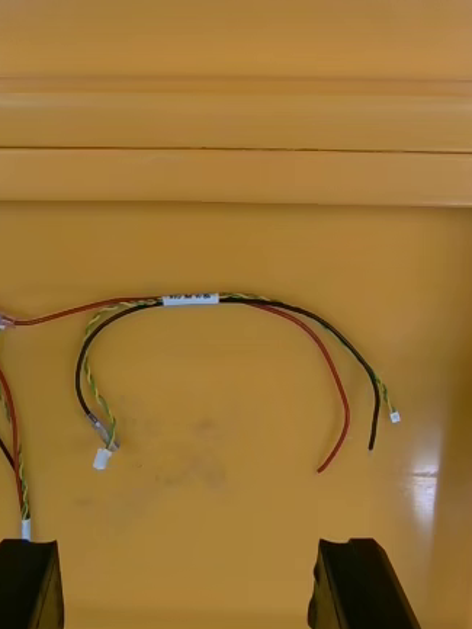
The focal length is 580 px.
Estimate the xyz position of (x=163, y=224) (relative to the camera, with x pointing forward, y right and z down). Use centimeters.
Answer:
(23.2, -3.0, -3.7)

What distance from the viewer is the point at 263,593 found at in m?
0.309

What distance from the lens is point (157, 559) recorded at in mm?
299

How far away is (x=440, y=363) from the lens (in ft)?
0.860

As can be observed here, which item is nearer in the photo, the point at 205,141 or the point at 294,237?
the point at 205,141

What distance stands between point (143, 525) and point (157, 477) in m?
0.030

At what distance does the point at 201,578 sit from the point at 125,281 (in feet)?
0.546

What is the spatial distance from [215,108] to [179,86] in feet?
0.199

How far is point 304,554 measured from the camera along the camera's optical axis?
11.83 inches

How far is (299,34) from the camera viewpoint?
0.682ft

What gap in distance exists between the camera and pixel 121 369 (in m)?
0.257

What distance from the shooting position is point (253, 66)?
21.1 centimetres

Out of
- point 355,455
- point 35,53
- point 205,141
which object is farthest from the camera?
point 355,455

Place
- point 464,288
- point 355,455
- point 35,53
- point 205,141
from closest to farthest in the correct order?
point 205,141 → point 35,53 → point 464,288 → point 355,455

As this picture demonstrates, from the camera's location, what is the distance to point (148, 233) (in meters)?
0.234

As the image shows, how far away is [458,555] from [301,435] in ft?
0.355

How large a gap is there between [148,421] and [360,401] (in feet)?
0.319

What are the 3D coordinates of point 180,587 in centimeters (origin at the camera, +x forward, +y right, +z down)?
(30.6, -2.9, 14.2)

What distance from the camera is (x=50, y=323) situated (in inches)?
9.73

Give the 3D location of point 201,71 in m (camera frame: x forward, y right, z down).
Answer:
(0.211, -0.013, -0.092)

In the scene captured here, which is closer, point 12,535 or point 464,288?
point 464,288

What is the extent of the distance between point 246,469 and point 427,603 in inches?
4.98

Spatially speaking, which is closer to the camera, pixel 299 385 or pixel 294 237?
pixel 294 237
